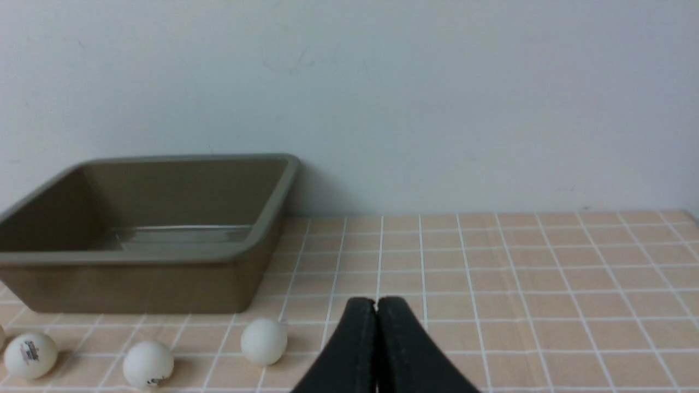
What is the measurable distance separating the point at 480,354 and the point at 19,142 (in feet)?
2.101

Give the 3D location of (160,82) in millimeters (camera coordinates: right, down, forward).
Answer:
(-241, -148, 599)

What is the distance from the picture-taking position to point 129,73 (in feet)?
1.958

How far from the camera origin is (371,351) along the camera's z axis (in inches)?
3.58

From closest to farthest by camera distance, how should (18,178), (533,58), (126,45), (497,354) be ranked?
(497,354) → (533,58) → (126,45) → (18,178)

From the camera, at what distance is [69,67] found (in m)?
0.601

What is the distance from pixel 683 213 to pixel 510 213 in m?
0.202

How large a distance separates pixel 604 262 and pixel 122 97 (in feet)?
1.943

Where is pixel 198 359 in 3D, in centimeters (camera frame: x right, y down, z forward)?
(-14.7, 14.0, 45.2)

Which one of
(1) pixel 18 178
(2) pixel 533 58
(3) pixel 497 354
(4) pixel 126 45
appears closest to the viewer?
(3) pixel 497 354

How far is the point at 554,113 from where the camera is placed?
1.853 feet

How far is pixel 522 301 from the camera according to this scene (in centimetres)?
48.6

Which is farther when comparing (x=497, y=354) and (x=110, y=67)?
(x=110, y=67)

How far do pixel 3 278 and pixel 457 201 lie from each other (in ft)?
1.647

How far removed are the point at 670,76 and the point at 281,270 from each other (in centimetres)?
47.2

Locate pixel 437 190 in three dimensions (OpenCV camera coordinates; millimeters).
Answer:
(98, -19, 631)

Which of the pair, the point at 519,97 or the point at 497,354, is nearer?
the point at 497,354

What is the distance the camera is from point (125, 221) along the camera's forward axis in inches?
26.33

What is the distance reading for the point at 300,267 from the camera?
1.846 feet

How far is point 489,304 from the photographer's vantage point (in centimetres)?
48.5

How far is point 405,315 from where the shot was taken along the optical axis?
0.341 feet

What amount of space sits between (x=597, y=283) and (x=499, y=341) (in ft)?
0.448
